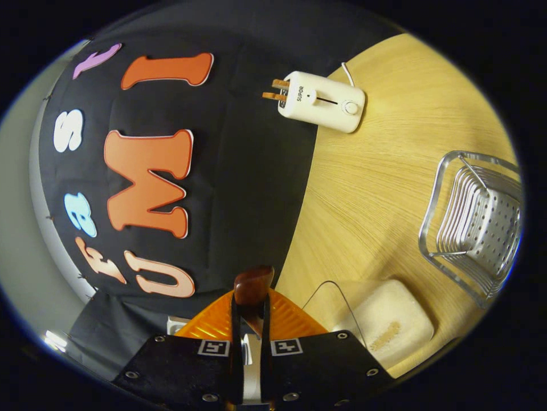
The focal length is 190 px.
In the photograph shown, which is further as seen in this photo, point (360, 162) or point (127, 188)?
point (127, 188)

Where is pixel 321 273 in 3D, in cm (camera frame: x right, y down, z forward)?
(14.3, 21.8, 48.5)

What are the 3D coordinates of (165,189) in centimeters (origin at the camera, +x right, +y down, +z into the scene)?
(-33.6, -6.1, 50.1)

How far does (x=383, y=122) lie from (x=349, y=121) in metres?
0.091

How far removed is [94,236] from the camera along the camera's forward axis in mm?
551

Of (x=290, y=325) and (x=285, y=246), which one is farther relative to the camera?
(x=285, y=246)

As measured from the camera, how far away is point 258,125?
20.51 inches

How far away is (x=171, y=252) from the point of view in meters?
0.600

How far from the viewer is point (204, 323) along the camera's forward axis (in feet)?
0.260

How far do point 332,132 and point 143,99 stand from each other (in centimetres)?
60.8

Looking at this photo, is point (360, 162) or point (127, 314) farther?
point (127, 314)

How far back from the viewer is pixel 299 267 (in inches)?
24.49

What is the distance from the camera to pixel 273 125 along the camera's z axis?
0.533 m

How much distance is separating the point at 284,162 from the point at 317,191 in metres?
0.149

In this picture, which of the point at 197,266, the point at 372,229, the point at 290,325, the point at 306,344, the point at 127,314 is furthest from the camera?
the point at 127,314

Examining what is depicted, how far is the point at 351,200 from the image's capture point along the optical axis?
39.9 centimetres

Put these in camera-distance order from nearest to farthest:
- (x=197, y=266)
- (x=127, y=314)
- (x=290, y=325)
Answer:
(x=290, y=325) < (x=197, y=266) < (x=127, y=314)

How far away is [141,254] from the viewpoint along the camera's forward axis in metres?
0.588

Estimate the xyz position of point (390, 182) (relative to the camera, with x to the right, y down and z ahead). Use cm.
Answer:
(20.9, -4.6, 27.7)

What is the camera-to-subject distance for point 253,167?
22.11 inches

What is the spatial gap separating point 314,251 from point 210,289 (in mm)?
526

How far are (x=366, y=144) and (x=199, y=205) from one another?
1.676 feet

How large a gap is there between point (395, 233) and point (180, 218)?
1.937 feet
